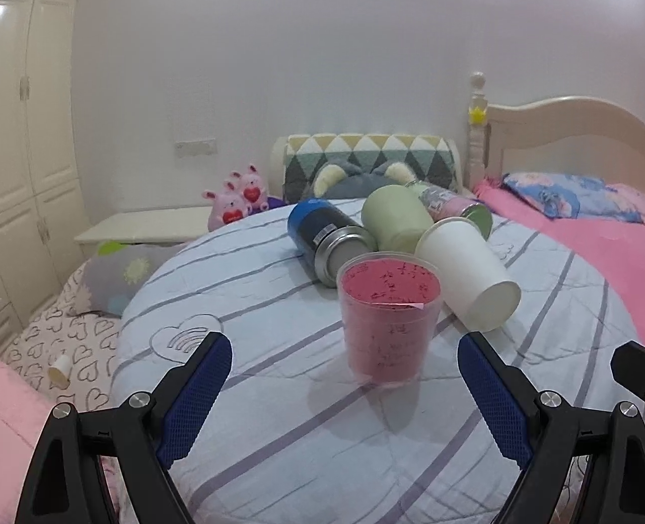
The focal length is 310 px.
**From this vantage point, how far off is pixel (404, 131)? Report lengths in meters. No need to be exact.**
1.21

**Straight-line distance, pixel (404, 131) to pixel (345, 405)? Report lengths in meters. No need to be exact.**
1.26

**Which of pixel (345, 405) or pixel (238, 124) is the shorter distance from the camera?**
pixel (345, 405)

